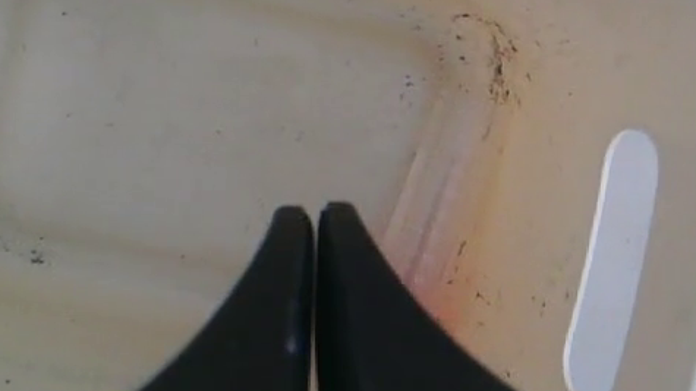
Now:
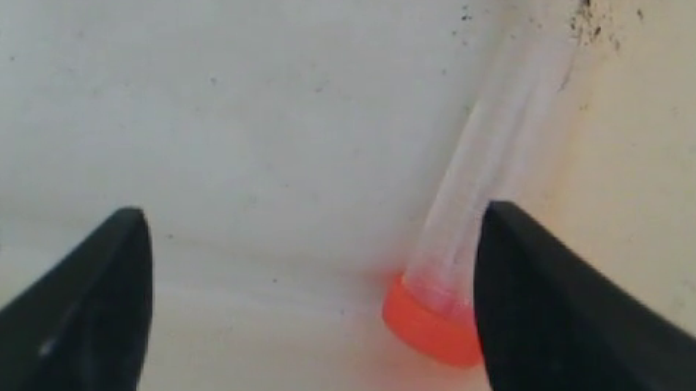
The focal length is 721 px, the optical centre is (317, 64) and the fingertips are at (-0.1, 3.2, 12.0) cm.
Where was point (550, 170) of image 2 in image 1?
[477, 199]
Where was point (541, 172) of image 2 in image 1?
[470, 200]
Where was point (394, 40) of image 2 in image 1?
[356, 101]
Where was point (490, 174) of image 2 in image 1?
[432, 203]
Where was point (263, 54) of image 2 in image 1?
[255, 113]
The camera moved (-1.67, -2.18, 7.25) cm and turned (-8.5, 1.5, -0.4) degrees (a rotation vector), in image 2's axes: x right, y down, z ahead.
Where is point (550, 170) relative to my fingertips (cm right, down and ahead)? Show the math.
Same point in image 1: (477, 199)
Lens distortion: small
Without the rotation = (477, 199) rotated by (8.5, -1.5, 0.4) degrees = (454, 91)
Disparity in x = 454 − 550 = -96 px
Pixels from centre = 454 − 317 = 137 px
Depth = (focal length × move right − pixels from centre × move ahead) ÷ disparity = (721 × (-1.67) − 137 × 7.25) ÷ (-96) = (-1204.07 − 993.25) ÷ (-96) = -2197.32 ÷ (-96) = 22.9 cm
Right of the camera = (x − centre x) × depth ÷ focal length = (550 − 317) × 22.9 ÷ 721 = 7.4 cm
Down from the camera = (y − centre y) × depth ÷ focal length = (170 − 64) × 22.9 ÷ 721 = 3.4 cm
From the fingertips = (right, down, depth) − fingertips = (7.4, 3.4, 22.9) − (-0.1, 3.2, 12.0) = (7.5, 0.2, 10.9) cm
Would the fingertips close on that exact spot? no
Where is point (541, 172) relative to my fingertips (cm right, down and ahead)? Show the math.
Same point in image 1: (470, 200)
Lens distortion: small
Without the rotation = (470, 200) rotated by (8.5, -1.5, 0.4) degrees = (447, 92)
Disparity in x = 447 − 541 = -94 px
Pixels from centre = 447 − 317 = 130 px
Depth = (focal length × move right − pixels from centre × move ahead) ÷ disparity = (721 × (-1.67) − 130 × 7.25) ÷ (-94) = (-1204.07 − 942.5) ÷ (-94) = -2146.57 ÷ (-94) = 22.8 cm
Right of the camera = (x − centre x) × depth ÷ focal length = (541 − 317) × 22.8 ÷ 721 = 7.1 cm
Down from the camera = (y − centre y) × depth ÷ focal length = (172 − 64) × 22.8 ÷ 721 = 3.4 cm
From the fingertips = (right, down, depth) − fingertips = (7.1, 3.4, 22.8) − (-0.1, 3.2, 12.0) = (7.2, 0.2, 10.8) cm
Would the fingertips close on that exact spot? no
